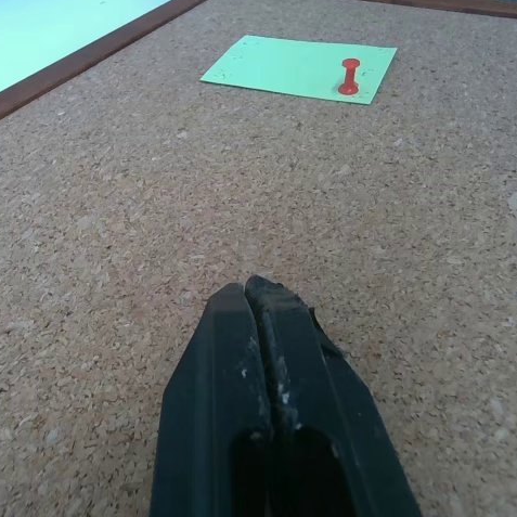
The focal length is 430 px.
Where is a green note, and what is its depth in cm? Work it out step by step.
Position in the image: (295, 67)
Opposite edges: (218, 61), (383, 76)
Apparent size = sqrt((383 - 218)**2 + (76 - 61)**2) = 166 px
True size ~ 7.4 cm
Depth = focal length * true size / apparent size = 430 * 7.4 / 166 = 19.2 cm
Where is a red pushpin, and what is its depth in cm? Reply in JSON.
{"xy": [348, 88], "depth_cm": 17.1}
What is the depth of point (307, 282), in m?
0.111
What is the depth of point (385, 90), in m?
0.171
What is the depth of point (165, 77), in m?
0.195
